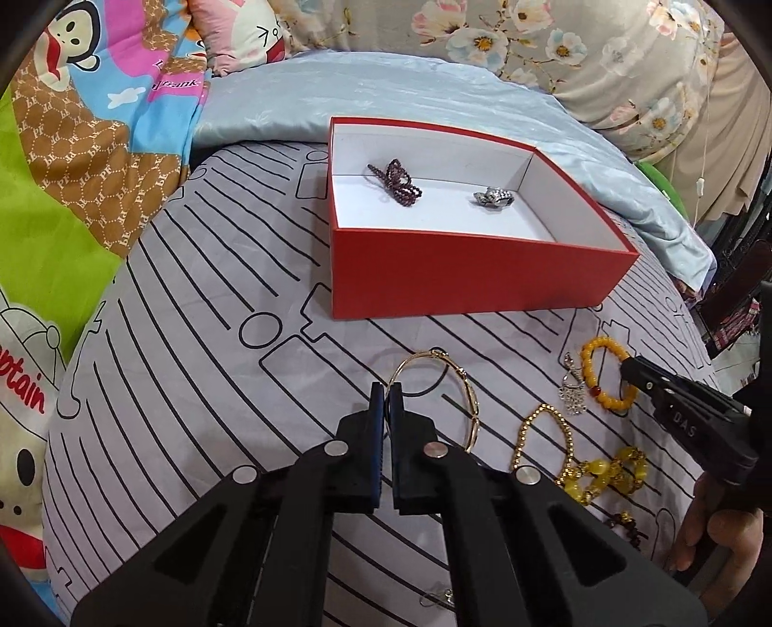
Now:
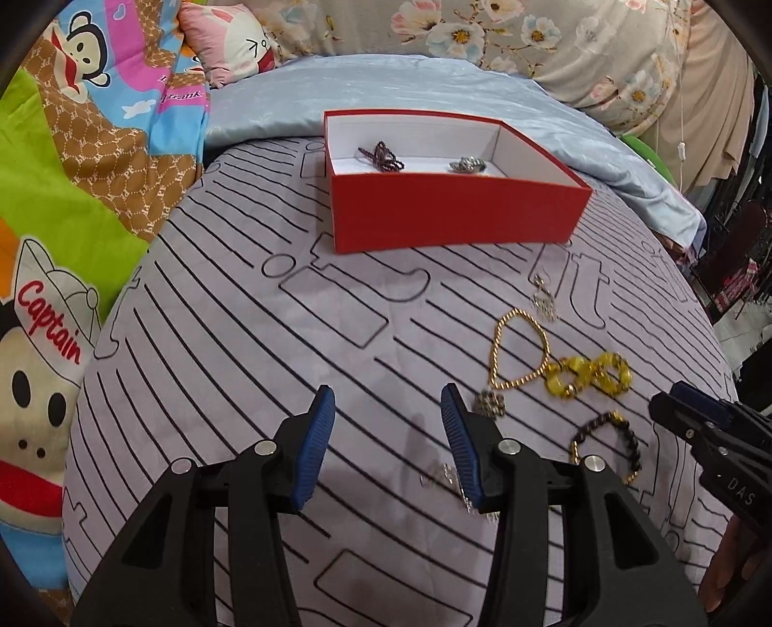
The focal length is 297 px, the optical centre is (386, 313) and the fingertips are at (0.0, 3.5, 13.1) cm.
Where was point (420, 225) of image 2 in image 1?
[441, 288]
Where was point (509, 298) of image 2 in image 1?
[536, 389]
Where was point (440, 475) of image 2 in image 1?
[441, 596]
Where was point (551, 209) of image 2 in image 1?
[592, 274]
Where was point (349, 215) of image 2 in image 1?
[353, 277]
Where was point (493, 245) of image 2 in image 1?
[522, 313]
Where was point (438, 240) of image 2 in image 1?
[460, 307]
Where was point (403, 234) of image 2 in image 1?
[418, 299]
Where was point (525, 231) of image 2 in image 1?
[558, 296]
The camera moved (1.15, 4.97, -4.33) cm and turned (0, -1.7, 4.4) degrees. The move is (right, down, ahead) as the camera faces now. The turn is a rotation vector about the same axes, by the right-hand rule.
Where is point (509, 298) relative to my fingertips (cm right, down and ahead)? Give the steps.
Same point in image 1: (536, 389)
Lens distortion: too large to triangulate
Depth ≈ 20.4 cm
Right of the camera ≈ 9.0 cm
Down from the camera ≈ -1.1 cm
From the fingertips = (right, down, depth) − fingertips = (9.0, -1.1, 20.4) − (0.0, 3.5, 13.1) = (9.0, -4.6, 7.3) cm
If I closed now, would that point be between the fingertips? no
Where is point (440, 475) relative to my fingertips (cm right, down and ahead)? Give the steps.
Same point in image 1: (441, 596)
Lens distortion: too large to triangulate
Depth ≈ 13.2 cm
Right of the camera ≈ 2.7 cm
Down from the camera ≈ 8.2 cm
From the fingertips = (right, down, depth) − fingertips = (2.7, 8.2, 13.2) − (0.0, 3.5, 13.1) = (2.7, 4.7, 0.1) cm
If I closed now, would that point be between the fingertips? no
